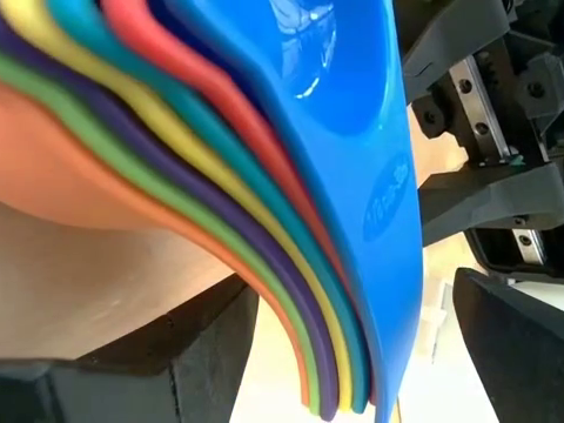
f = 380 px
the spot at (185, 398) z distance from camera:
64 mm.
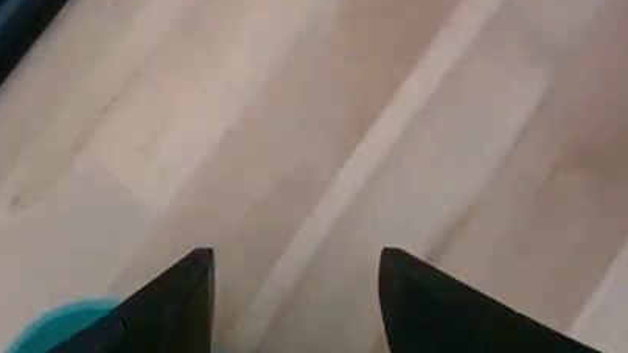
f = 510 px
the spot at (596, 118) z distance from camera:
203 mm.
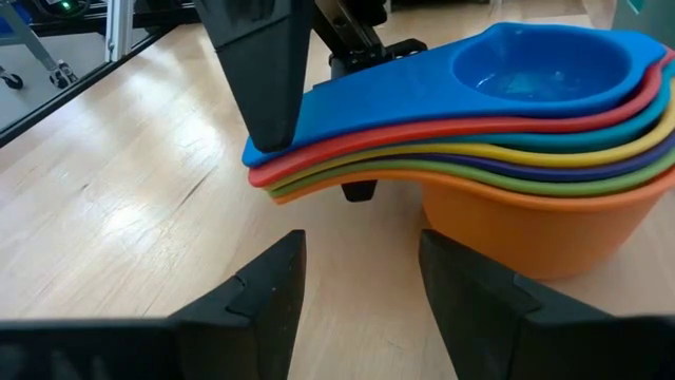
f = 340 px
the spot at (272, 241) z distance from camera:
169 mm.
